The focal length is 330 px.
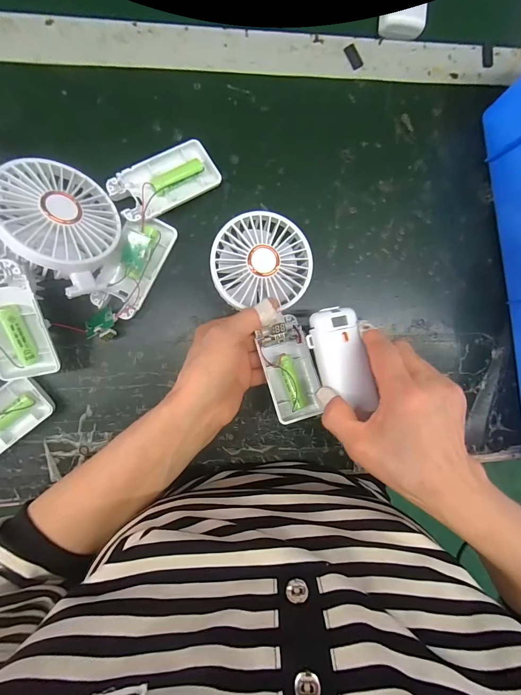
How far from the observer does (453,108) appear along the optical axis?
0.345 metres

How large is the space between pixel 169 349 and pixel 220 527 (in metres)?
0.168

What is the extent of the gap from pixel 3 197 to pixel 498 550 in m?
0.401

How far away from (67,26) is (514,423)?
1.921 ft

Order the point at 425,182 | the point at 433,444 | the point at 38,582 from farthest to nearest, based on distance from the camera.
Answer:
the point at 425,182, the point at 38,582, the point at 433,444

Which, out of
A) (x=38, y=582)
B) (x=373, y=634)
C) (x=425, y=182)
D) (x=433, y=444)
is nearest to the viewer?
(x=373, y=634)

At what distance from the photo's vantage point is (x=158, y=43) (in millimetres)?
303

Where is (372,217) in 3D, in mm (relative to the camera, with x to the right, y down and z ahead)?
(114, -132, 337)

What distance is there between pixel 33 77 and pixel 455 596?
0.508m

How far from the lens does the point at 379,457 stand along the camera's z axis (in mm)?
216

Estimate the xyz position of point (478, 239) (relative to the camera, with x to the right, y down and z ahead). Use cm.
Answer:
(23.3, -11.5, 35.6)

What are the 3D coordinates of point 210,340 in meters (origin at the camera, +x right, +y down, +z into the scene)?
(-0.037, -0.005, 0.245)

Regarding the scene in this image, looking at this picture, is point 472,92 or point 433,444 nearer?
point 433,444

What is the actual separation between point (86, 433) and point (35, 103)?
0.298 metres

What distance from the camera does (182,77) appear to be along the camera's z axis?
30.8cm

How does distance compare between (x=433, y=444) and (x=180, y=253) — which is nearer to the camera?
(x=433, y=444)

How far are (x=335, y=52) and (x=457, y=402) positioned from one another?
0.345m

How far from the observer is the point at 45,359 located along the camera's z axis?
0.271 m

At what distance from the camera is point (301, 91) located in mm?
321

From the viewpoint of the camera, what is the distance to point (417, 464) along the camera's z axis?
0.207 meters

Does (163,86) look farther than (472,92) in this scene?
No

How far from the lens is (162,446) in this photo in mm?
247

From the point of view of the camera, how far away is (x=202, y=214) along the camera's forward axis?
31.6 cm
